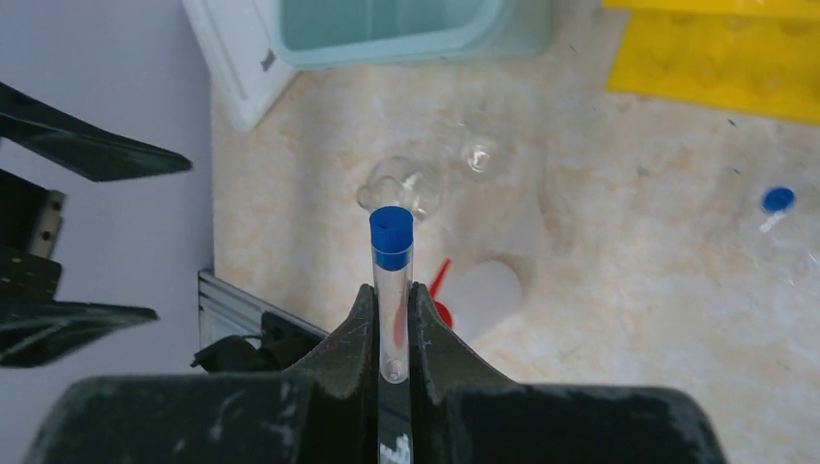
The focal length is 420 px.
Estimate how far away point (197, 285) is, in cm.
79.5
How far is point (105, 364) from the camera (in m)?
0.693
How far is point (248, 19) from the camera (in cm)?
59.4
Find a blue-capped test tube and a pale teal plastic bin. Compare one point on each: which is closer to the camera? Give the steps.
Blue-capped test tube: pixel (391, 217), depth ≈ 12.4 cm
Pale teal plastic bin: pixel (332, 33), depth ≈ 38.5 cm
Compare the depths: 12.4 < 38.5
Closer to the camera: blue-capped test tube
